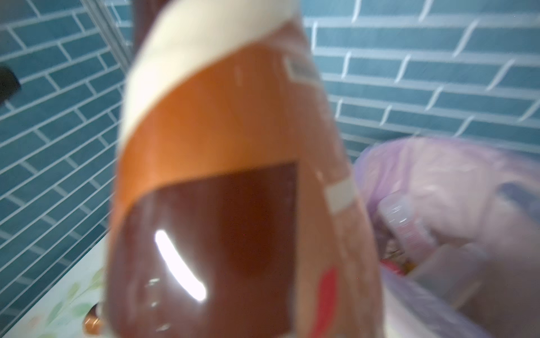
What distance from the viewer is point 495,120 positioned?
1.008ft

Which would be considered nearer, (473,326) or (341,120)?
(473,326)

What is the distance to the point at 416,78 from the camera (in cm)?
32.4

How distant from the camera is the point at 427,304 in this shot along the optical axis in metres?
0.153

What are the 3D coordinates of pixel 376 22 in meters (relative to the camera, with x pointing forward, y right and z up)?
(0.303, 0.167, 0.227)

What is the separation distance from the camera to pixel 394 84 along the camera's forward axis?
0.345 meters

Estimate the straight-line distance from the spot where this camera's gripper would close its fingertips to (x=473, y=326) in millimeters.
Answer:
173

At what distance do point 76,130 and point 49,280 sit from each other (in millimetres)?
394

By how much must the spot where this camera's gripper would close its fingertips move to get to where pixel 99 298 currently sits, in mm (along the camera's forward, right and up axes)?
(374, -430, -233)

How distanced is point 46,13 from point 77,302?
625 millimetres

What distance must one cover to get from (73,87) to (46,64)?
2.18 inches

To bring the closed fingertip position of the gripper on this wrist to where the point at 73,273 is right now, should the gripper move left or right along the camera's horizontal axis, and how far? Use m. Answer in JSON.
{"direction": "left", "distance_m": 0.543}

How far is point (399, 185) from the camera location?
34.2cm

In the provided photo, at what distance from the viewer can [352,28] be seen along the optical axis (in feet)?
1.057

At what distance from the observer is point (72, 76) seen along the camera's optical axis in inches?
18.70

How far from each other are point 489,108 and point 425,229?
0.684 feet

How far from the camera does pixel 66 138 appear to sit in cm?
49.2

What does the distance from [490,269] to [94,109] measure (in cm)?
92.0

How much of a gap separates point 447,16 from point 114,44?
0.746 meters

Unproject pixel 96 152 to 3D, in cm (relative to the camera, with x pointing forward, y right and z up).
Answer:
(56.0, -52.1, 6.3)

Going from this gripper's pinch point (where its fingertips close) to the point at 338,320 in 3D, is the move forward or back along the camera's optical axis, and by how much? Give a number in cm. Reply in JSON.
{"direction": "back", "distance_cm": 3.9}

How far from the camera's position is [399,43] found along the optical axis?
30.6cm

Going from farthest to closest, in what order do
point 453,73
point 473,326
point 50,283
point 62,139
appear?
point 50,283 → point 62,139 → point 453,73 → point 473,326

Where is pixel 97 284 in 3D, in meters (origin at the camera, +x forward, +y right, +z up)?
(0.491, -0.456, -0.263)

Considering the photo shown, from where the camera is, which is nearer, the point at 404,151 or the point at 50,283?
the point at 404,151

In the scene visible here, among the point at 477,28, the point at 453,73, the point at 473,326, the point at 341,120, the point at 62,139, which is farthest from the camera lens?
the point at 62,139

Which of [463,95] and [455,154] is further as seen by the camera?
[463,95]
